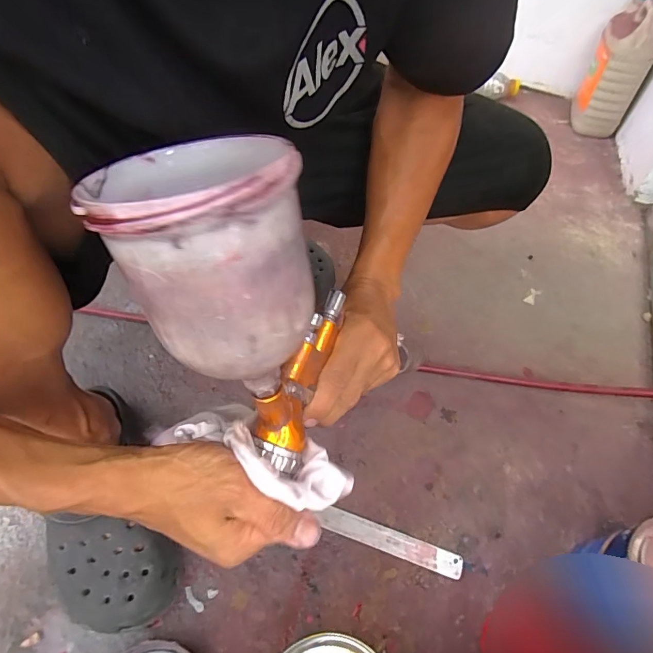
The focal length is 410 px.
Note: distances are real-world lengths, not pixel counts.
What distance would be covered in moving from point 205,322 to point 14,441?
0.16 metres

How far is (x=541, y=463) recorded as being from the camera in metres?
0.52

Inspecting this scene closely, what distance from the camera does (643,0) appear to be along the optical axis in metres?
0.91

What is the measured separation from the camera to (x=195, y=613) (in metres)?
0.43

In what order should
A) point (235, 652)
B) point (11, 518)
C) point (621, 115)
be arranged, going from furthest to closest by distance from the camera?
point (621, 115)
point (11, 518)
point (235, 652)

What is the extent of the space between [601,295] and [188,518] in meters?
0.77

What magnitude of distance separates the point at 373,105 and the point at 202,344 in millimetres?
344

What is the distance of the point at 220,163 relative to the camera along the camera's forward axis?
9.03 inches

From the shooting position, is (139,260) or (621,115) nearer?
(139,260)

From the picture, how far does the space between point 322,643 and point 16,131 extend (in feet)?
1.26

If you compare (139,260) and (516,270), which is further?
(516,270)

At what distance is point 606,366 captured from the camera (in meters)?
0.60

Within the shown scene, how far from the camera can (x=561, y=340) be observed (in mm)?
633

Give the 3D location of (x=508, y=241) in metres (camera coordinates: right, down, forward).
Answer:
(0.365, -0.171, 0.796)

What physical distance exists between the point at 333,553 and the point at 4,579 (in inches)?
13.68

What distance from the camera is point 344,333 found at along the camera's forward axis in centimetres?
32.5

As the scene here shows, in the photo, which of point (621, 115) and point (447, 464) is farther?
point (621, 115)

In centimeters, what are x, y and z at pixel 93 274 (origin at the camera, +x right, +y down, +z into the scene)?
(-18.5, -4.2, 33.4)

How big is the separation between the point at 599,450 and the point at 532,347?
171 millimetres

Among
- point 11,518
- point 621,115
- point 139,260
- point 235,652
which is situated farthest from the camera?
point 621,115

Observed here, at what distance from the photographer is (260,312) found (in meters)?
0.20

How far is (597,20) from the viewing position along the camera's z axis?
3.472 ft

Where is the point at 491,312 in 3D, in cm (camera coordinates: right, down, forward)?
(28.4, -2.3, 68.2)
